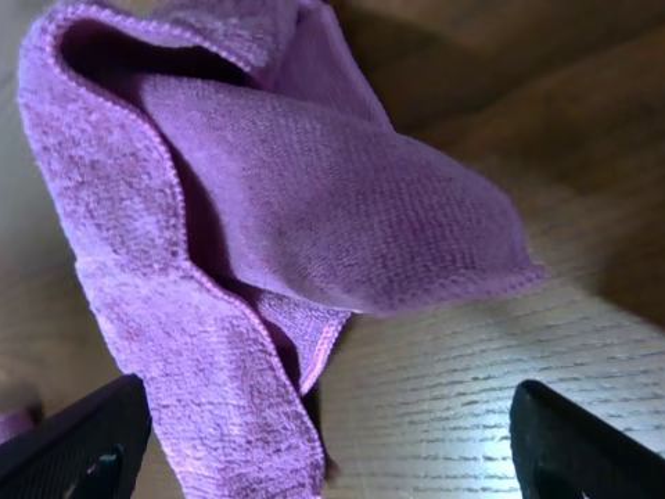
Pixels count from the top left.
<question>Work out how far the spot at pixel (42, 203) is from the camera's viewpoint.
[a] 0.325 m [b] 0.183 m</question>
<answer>[a] 0.325 m</answer>
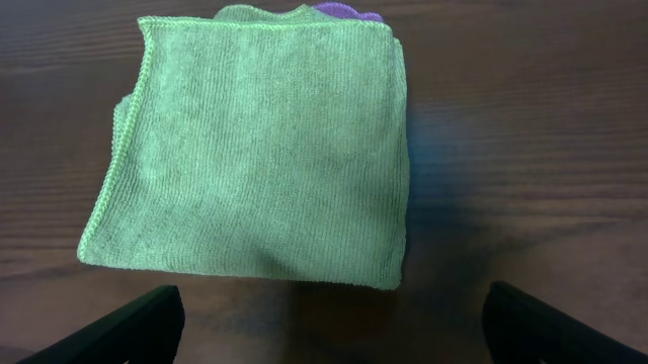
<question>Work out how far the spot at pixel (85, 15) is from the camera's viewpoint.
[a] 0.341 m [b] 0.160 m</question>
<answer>[a] 0.341 m</answer>
